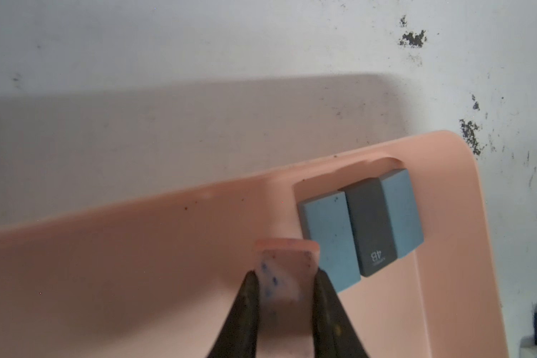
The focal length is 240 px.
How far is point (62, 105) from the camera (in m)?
0.091
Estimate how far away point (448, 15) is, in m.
0.191
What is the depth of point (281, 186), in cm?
12.1
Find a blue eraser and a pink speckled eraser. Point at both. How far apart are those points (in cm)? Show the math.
Blue eraser: pixel (325, 219), depth ≈ 12.0 cm
Pink speckled eraser: pixel (287, 262), depth ≈ 9.0 cm
Gap in the image plane ≈ 2.0 cm
Depth gap = 12.0 − 9.0 = 3.0 cm
Total distance = √(gap in the image plane² + depth gap²) = √(2.0² + 3.0²) = 3.6 cm
